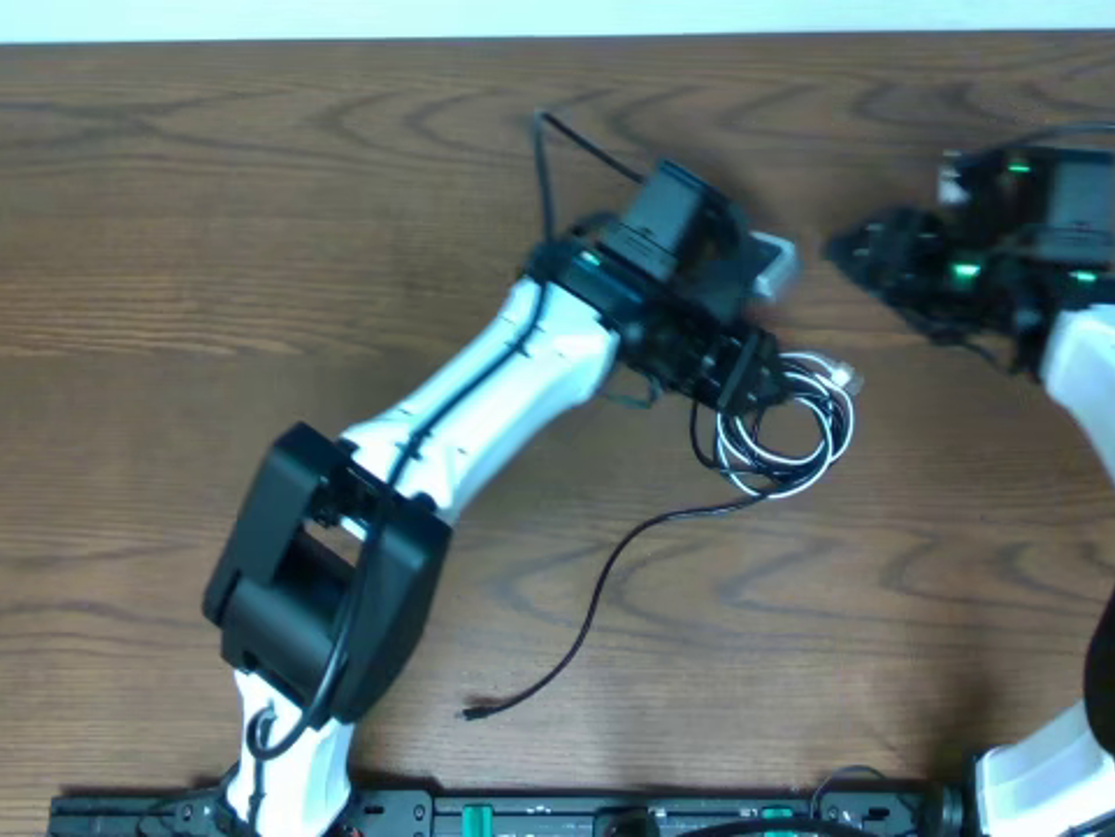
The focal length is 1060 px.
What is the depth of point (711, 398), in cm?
73.8
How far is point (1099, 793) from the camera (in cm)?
54.3
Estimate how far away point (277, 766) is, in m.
0.59
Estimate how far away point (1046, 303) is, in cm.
61.7
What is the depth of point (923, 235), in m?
0.76
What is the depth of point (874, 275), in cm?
78.5
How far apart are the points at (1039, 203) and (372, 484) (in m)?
0.47
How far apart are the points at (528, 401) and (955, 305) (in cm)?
36.7
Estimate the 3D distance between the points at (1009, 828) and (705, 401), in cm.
32.5
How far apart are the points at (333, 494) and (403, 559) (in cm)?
6.8
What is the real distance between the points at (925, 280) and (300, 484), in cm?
50.0
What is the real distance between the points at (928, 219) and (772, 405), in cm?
17.2
